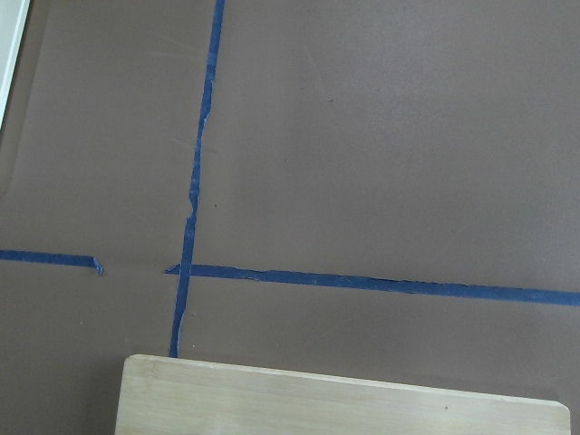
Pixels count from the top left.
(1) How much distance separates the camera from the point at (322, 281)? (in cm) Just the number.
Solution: 35.0
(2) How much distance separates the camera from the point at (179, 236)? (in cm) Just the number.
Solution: 37.8
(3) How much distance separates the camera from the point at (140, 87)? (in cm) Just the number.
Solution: 41.5
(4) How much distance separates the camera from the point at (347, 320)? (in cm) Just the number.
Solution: 34.0
